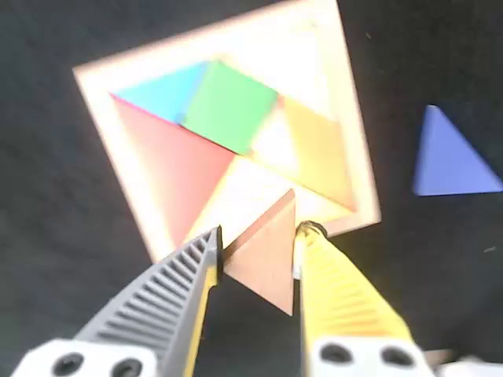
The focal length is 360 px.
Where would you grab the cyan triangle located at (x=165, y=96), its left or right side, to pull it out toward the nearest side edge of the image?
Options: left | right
left
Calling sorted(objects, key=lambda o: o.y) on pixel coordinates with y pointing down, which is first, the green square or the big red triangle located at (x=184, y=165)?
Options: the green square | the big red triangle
the green square
